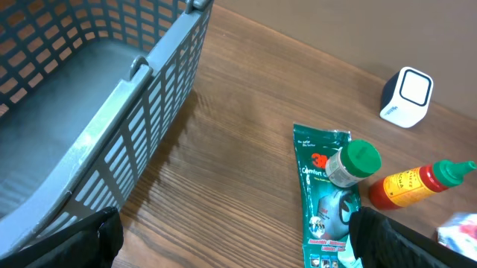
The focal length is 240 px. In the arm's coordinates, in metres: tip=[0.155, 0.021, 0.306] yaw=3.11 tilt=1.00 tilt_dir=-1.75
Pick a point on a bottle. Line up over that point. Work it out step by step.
Bottle: at (399, 190)
Where the gripper would land: (190, 260)
Offset right in the picture ≈ 0.347 m
Offset up in the picture ≈ 0.110 m
Picture right, in the arm's axes = (cos(yaw), sin(yaw)) = (cos(3.11), sin(3.11)) = (-1.000, 0.032)
Picture up, in the arm's axes = (-sin(yaw), cos(yaw)) = (-0.032, -1.000)
Move = offset right × picture right + offset up × picture up = 0.347 × (-1.000, 0.032) + 0.110 × (-0.032, -1.000) = (-0.351, -0.099) m
Goal = tip + move = (0.155, 0.021) + (-0.351, -0.099) = (-0.196, -0.078) m
Distance to move = √((-0.351)² + (-0.099)²) = 0.365 m
Lined up to begin with (within 0.02 m)? 0.365 ≥ 0.02, so no
